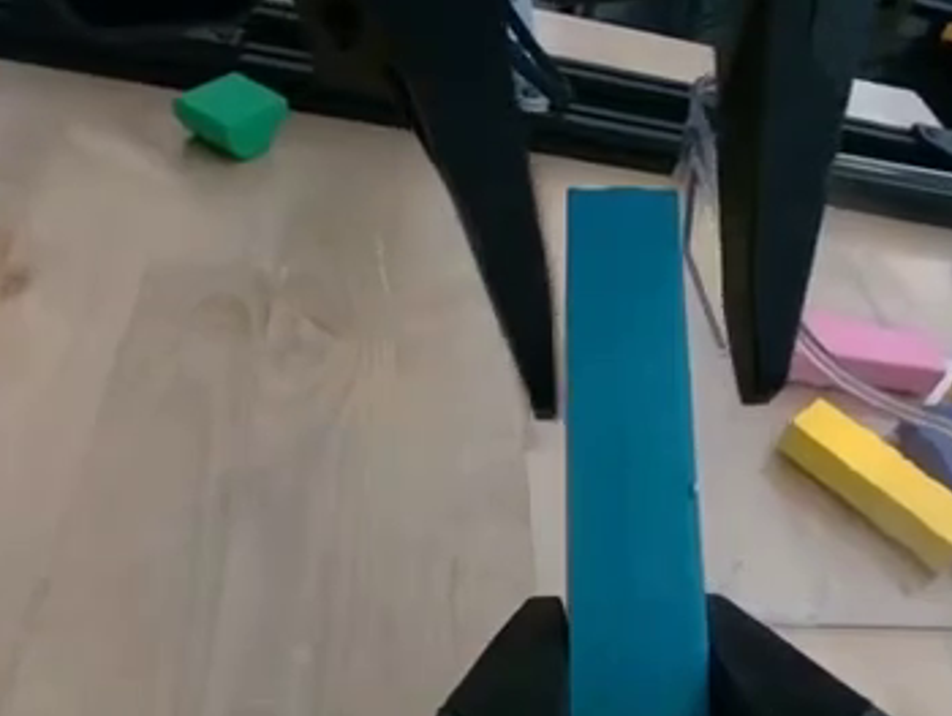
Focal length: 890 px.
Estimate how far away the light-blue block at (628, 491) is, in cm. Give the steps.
True span ≈ 1.4 cm
Endpoints: (570, 492), (695, 490)
Span in the image = √((695 − 570)² + (492 − 490)²) = 125 px
Distance from the camera = focal length × true span ÷ span in the image = 890 × 1.4 ÷ 125 = 10.0 cm
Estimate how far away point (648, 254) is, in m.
0.109
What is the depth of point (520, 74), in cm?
43.8
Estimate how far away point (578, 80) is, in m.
0.465
